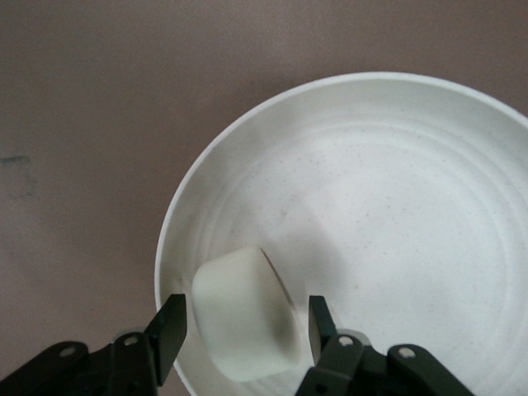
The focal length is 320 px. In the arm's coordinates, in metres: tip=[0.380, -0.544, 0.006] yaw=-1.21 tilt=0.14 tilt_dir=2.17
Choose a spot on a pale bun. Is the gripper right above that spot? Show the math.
Pale bun: at (240, 310)
Where the gripper would land: (246, 322)
Gap right in the picture ≈ 0.002 m
Gap up in the picture ≈ 0.017 m
Picture right, in the arm's axes = (cos(yaw), sin(yaw)) = (cos(-1.21), sin(-1.21)) = (0.353, -0.936)
Picture up, in the arm's axes = (-sin(yaw), cos(yaw)) = (0.936, 0.353)
Move = gap right × picture right + gap up × picture up = 0.002 × (0.353, -0.936) + 0.017 × (0.936, 0.353) = (0.017, 0.004) m
New position = tip + move = (0.380, -0.544) + (0.017, 0.004) = (0.397, -0.540) m
Distance to move = √(0.017² + 0.004²) = 0.017 m
Lined up (within 0.02 m)? 0.017 < 0.02, so yes
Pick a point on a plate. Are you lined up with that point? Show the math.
Plate: at (395, 205)
Where the gripper would land: (246, 322)
Gap right in the picture ≈ 0.073 m
Gap up in the picture ≈ 0.059 m
Picture right, in the arm's axes = (cos(yaw), sin(yaw)) = (cos(-1.21), sin(-1.21)) = (0.353, -0.936)
Picture up, in the arm's axes = (-sin(yaw), cos(yaw)) = (0.936, 0.353)
Move = gap right × picture right + gap up × picture up = 0.073 × (0.353, -0.936) + 0.059 × (0.936, 0.353) = (0.081, -0.048) m
New position = tip + move = (0.380, -0.544) + (0.081, -0.048) = (0.461, -0.592) m
Distance to move = √(0.081² + (-0.048)²) = 0.094 m
Lined up (within 0.02 m)? 0.094 ≥ 0.02, so no
